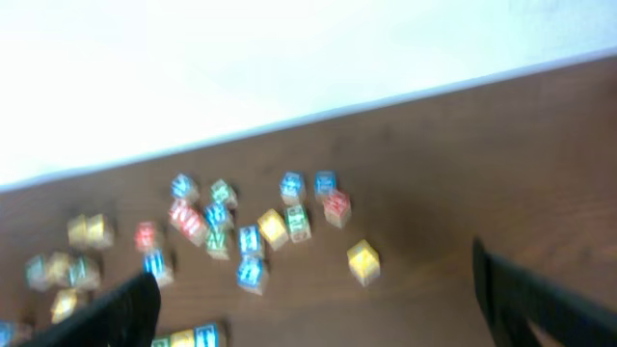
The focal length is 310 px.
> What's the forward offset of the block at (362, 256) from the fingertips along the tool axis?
around 9.8 in
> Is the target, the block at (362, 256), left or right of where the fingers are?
right
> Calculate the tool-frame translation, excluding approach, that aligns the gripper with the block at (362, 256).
2.8 in right, then 7.7 in down
